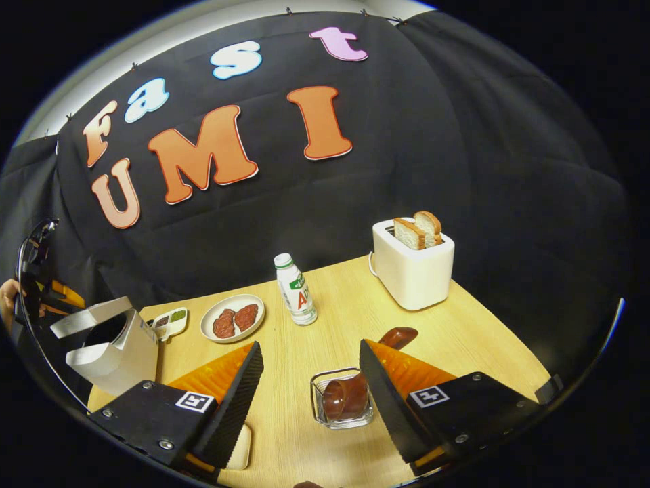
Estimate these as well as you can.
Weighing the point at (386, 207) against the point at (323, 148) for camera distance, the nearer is the point at (323, 148).
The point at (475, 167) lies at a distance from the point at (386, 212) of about 46cm.
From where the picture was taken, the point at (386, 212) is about 79cm away.
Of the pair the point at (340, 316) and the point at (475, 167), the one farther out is the point at (475, 167).
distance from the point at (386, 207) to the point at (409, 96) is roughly 52cm
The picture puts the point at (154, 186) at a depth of 59cm.
